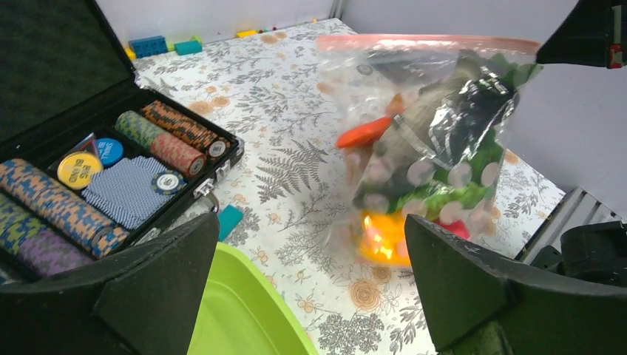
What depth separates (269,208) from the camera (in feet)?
1.53

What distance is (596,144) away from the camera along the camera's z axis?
600 millimetres

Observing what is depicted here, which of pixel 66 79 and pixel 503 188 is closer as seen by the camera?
pixel 66 79

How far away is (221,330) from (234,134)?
31.2 cm

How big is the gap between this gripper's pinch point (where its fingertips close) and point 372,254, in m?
0.19

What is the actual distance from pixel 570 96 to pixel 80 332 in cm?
78.1

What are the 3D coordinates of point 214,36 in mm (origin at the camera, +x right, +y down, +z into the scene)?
(-228, -328, 718)

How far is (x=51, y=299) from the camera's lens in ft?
0.18

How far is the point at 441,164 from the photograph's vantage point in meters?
0.29

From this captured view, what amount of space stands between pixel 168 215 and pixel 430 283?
1.159 ft

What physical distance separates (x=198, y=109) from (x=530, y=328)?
0.58m

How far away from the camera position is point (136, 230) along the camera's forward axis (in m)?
0.36

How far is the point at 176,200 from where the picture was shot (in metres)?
0.40

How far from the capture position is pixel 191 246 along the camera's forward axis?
0.385 ft

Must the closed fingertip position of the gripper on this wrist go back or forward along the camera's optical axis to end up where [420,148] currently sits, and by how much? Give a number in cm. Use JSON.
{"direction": "forward", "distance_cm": 14.1}

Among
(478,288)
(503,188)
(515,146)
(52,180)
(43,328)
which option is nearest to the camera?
(43,328)

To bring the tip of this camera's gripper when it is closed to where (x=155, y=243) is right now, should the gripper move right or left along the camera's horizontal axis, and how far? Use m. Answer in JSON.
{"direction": "left", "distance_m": 0.050}

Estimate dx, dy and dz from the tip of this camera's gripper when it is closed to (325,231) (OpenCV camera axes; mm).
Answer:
(18, 54, 314)

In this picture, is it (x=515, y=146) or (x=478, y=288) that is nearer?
(x=478, y=288)

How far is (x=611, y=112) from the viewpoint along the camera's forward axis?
1.856ft

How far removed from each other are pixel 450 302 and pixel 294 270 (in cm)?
33.5

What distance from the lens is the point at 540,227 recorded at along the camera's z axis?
557mm

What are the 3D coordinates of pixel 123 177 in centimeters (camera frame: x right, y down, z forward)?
(-25.3, -0.5, 41.7)

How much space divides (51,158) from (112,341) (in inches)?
18.26

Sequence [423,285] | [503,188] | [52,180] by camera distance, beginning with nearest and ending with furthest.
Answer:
1. [423,285]
2. [52,180]
3. [503,188]

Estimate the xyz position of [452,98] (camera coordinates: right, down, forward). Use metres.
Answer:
(0.126, -0.075, 0.290)
